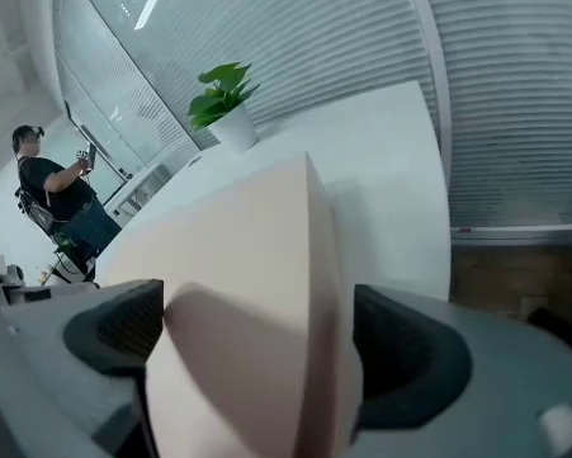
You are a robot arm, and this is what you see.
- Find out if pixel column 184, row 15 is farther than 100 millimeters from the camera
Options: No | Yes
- Yes
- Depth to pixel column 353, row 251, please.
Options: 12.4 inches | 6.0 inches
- 6.0 inches
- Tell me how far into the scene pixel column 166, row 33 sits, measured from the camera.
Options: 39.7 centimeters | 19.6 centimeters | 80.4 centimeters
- 39.7 centimeters
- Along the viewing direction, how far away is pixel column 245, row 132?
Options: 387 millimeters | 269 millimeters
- 387 millimeters
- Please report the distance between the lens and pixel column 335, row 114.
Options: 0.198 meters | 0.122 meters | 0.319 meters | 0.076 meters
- 0.319 meters
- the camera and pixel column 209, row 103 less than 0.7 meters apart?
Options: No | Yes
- Yes
